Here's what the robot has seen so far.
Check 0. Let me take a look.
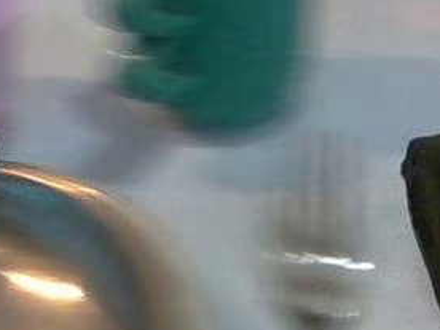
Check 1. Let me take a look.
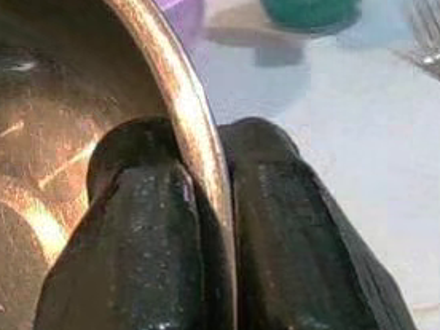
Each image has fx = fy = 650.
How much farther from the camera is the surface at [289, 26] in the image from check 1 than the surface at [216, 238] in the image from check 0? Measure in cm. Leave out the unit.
19.8
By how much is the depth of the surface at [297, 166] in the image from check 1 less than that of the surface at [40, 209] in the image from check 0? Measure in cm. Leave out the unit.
11.8
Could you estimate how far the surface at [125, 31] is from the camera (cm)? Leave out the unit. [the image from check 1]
10.0
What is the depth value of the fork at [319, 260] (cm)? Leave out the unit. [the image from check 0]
20.4
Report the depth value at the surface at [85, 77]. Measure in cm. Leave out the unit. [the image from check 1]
13.5
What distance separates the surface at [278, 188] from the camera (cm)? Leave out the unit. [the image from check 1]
7.5
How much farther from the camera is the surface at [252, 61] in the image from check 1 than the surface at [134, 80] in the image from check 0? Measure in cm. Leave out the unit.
15.9
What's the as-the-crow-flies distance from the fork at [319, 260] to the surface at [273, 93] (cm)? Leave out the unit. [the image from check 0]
8.1
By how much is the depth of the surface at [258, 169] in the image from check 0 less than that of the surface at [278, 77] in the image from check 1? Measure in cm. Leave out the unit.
11.4
